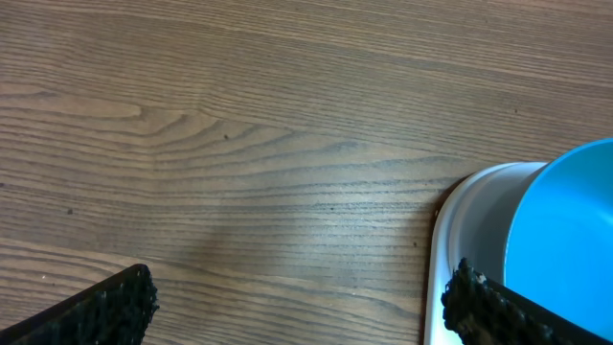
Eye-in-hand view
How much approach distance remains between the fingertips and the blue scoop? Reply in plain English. About 9.3 centimetres.
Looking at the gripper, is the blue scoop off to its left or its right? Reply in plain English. Looks like right.
